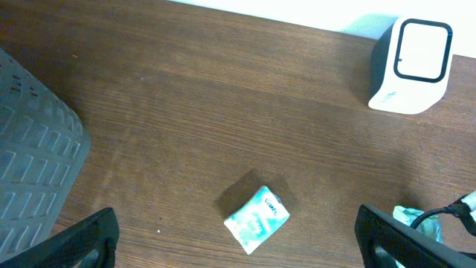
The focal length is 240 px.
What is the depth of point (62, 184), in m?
0.315
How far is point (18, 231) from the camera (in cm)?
25.6
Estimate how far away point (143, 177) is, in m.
0.356
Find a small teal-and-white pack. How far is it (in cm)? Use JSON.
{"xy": [258, 219], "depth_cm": 31.7}
